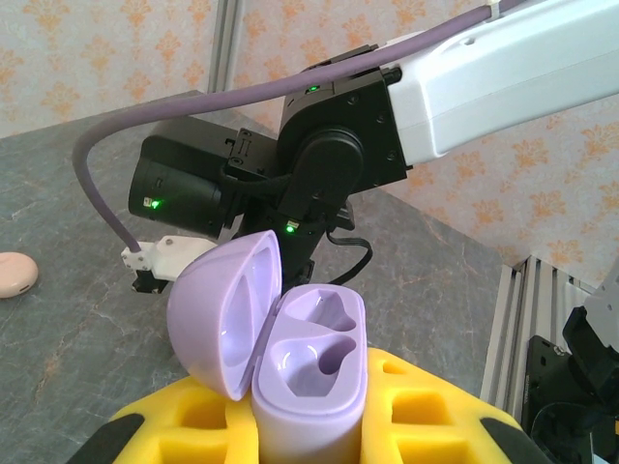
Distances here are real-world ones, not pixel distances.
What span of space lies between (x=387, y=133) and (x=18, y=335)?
0.358 metres

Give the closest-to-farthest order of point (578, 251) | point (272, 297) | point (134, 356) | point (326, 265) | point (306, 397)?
point (306, 397)
point (272, 297)
point (134, 356)
point (326, 265)
point (578, 251)

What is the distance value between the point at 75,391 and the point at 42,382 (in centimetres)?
2.9

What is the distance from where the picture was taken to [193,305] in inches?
2.44

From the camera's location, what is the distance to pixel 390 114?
18.5cm

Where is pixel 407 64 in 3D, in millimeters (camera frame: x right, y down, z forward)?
(49, -80, 180)

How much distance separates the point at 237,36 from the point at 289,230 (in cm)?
69.6

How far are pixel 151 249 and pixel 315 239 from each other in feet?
0.443

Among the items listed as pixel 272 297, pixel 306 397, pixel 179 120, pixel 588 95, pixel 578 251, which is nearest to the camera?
pixel 306 397

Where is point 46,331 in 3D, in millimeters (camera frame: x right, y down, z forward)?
(-236, 90, 345)

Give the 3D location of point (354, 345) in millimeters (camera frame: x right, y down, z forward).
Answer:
(10, 23, 76)

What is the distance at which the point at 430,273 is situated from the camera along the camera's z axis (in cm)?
56.8

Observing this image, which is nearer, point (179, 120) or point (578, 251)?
point (179, 120)

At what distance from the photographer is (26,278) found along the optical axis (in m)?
0.361

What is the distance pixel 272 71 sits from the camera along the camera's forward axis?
0.784m

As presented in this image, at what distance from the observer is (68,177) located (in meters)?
0.506

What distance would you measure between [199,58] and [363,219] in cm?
48.9

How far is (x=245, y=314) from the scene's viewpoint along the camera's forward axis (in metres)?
0.073

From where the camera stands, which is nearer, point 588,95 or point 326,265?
point 588,95

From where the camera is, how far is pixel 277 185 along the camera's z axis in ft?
0.680

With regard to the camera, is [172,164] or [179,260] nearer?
[172,164]

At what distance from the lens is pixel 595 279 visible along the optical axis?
654 millimetres

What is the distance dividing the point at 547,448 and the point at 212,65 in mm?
853
